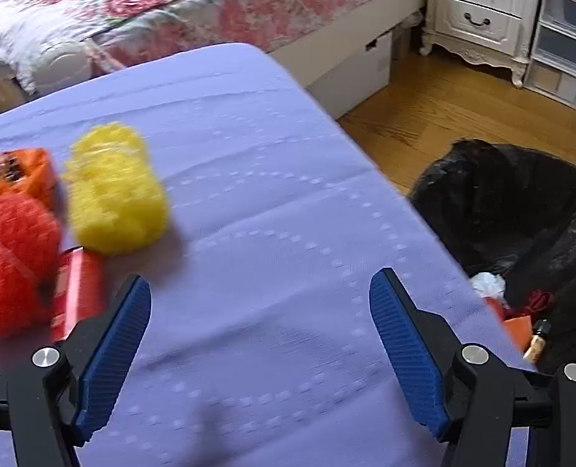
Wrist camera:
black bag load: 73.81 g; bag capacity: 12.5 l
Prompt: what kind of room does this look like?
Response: it looks like a room in a home, with a wooden floor and pale furniture.

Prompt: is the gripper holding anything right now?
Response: no, its fingers are open with nothing between them.

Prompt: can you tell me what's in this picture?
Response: an open gripper with blue pads is over a bluish-purple cloth with white dotted lines, with crumpled yellow and red items and a red cylinder on the left, and an open black bag on the right.

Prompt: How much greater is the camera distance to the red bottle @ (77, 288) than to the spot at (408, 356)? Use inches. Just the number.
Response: 2.5

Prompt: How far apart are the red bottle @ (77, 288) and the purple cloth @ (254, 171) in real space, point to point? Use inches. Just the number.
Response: 4.7

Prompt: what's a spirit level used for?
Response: it's used to check whether a surface is perfectly horizontal or vertical.

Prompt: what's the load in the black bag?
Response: the load in the black bag is 73.81 g.

